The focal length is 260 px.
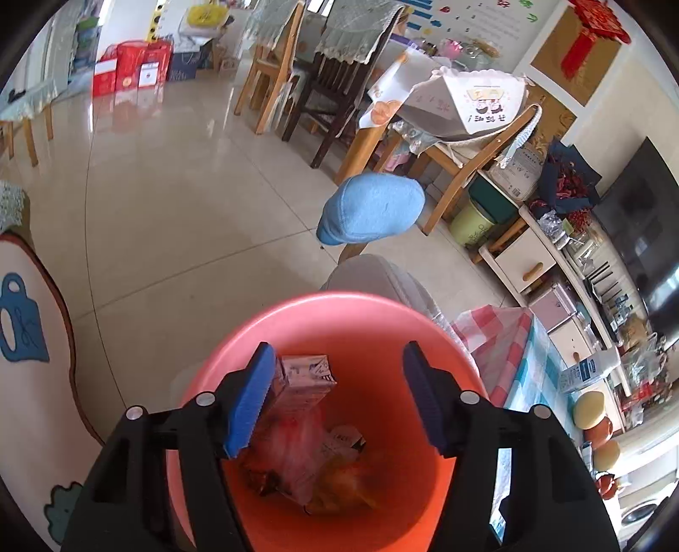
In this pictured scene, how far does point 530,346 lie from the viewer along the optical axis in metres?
0.340

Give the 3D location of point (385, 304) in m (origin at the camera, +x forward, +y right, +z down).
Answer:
(0.188, 0.032, 0.017)

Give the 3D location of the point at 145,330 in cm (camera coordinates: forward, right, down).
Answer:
(53.5, -51.3, 12.9)

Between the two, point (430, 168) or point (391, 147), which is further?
point (430, 168)

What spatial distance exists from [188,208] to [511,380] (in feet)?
3.394

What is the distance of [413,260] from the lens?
1.156 m

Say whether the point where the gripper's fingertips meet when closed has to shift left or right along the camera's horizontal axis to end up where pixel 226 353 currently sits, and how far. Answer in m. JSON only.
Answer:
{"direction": "left", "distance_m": 0.062}

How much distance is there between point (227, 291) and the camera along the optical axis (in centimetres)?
70.7

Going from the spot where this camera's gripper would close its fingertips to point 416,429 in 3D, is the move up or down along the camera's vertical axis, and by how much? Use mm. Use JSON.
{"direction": "down", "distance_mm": 108}

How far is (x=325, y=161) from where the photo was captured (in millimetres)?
1328

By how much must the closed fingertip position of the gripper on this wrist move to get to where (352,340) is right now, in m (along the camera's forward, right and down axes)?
(0.077, 0.009, 0.013)

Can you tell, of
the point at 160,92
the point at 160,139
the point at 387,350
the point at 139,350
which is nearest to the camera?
the point at 387,350

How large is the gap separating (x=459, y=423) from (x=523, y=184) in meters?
1.530

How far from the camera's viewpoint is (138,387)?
44.9 centimetres

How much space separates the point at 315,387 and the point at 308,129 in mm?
1707

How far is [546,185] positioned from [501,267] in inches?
20.95

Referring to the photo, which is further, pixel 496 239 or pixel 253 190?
pixel 496 239

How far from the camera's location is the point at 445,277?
118.4cm

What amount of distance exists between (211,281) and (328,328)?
2.070 ft

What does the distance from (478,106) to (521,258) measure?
0.804 metres

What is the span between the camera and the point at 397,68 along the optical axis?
737 millimetres

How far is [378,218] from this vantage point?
430 mm

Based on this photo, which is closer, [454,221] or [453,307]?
[453,307]

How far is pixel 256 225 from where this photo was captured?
89.6 centimetres

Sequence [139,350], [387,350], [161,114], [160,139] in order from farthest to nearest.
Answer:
[161,114], [160,139], [139,350], [387,350]

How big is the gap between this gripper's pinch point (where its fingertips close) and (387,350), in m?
0.090

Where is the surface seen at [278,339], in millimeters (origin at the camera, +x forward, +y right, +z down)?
(172, -43, 40)
